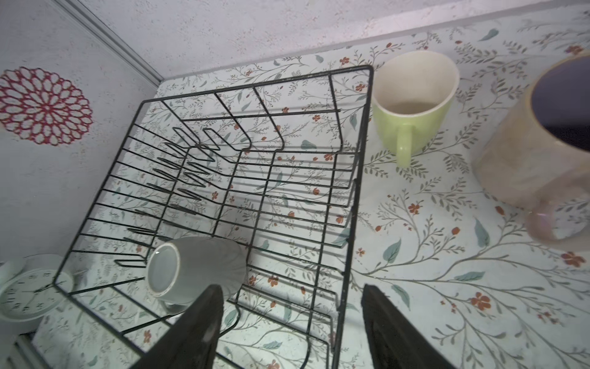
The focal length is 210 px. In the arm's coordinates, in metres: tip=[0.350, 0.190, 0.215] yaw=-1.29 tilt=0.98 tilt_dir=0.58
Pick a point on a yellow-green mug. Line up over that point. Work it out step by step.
Yellow-green mug: pixel (416, 80)
Where the gripper would land: (357, 293)
Error right in the image: about 0.109 m
Error up in the image: about 0.219 m
Image right, in the arm's axes = (cos(yaw), sin(yaw)) = (cos(-1.29), sin(-1.29)) = (0.277, -0.961)
Image up, in the arm's axes = (-sin(yaw), cos(yaw)) = (0.961, 0.277)
Move = error right * image right + error up * image up = 0.109 * (0.277, -0.961) + 0.219 * (0.961, 0.277) = (0.241, -0.044) m
New position = tip + move = (0.350, 0.190) + (0.241, -0.044) = (0.591, 0.146) m
Distance to move = sqrt(0.241^2 + (-0.044)^2) = 0.245 m
Lined up before moving (within 0.02 m)? 0.245 >= 0.02, so no
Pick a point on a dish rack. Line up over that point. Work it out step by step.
Dish rack: pixel (238, 163)
Where the gripper would land: (357, 293)
Error right in the image: about -0.185 m
Error up in the image: about 0.199 m
Image right, in the arm's axes = (cos(yaw), sin(yaw)) = (cos(-1.29), sin(-1.29)) = (0.277, -0.961)
Image up, in the arm's axes = (-sin(yaw), cos(yaw)) = (0.961, 0.277)
Move = error right * image right + error up * image up = -0.185 * (0.277, -0.961) + 0.199 * (0.961, 0.277) = (0.140, 0.233) m
New position = tip + move = (0.350, 0.190) + (0.140, 0.233) = (0.490, 0.423) m
Distance to move = sqrt(0.140^2 + 0.233^2) = 0.272 m
Lined up before moving (within 0.02 m)? 0.272 >= 0.02, so no
